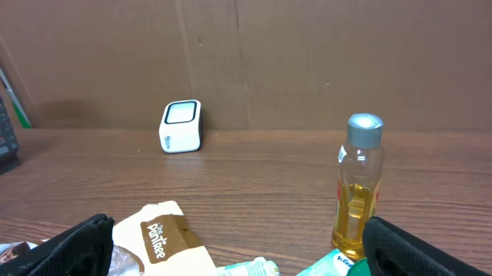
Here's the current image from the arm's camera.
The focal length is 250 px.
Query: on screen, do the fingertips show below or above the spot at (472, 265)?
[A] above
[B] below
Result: A
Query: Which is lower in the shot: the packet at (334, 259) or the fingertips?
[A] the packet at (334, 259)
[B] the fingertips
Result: A
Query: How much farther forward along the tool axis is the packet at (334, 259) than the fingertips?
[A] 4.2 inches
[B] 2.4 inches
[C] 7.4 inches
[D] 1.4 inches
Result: A
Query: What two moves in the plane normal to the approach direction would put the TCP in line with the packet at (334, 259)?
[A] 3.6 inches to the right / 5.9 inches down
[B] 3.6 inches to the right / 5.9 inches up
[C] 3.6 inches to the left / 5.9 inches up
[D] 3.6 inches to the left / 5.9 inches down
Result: A
